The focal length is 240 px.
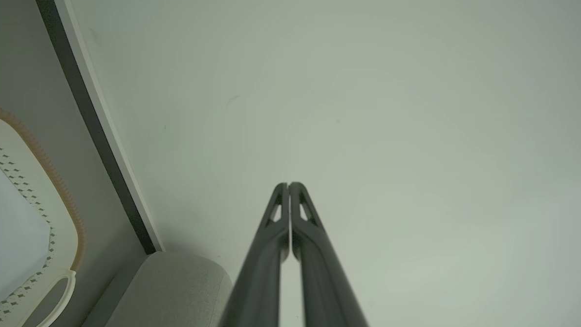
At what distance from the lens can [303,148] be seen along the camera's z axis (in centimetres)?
60.0

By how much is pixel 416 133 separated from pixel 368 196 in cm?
20.9

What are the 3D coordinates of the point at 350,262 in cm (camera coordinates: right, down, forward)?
(20.6, 33.9, 81.1)

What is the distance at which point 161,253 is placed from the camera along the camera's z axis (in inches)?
27.66

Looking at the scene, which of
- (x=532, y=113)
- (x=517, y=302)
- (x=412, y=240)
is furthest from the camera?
(x=517, y=302)

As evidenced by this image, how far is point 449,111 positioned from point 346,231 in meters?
0.43

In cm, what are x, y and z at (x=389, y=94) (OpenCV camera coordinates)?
(21.7, -15.3, 53.3)

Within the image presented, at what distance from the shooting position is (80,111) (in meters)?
0.54

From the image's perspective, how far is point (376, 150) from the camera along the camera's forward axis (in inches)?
23.71

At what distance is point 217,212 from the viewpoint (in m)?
0.71

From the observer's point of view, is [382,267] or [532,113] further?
[382,267]

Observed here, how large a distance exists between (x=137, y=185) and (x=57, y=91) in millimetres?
287

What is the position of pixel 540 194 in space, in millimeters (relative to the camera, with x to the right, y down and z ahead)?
(701, 86, 651)

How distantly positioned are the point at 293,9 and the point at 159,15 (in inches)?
10.29

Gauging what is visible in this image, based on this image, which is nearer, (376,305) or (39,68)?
(39,68)

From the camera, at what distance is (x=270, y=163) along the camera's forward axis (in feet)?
2.04

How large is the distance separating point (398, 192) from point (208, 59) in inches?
22.99

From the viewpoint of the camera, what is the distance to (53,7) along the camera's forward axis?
0.43m

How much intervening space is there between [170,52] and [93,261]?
0.56 meters

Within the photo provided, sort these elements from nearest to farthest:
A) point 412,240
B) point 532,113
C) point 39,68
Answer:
point 39,68 → point 532,113 → point 412,240

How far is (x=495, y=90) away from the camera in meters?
0.52

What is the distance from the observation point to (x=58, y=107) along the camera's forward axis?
1.591 feet

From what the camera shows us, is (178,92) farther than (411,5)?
Yes
